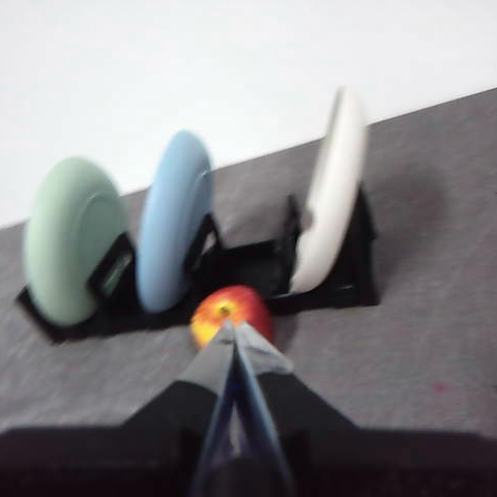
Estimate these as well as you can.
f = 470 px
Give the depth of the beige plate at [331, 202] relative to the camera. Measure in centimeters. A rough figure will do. 35 centimeters
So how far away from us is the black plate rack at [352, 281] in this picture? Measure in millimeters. 435 millimeters
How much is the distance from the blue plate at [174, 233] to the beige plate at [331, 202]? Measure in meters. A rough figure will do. 0.15 meters
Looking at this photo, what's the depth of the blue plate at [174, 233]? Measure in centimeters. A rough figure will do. 42 centimeters
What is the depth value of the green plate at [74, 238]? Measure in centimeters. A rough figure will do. 48 centimeters
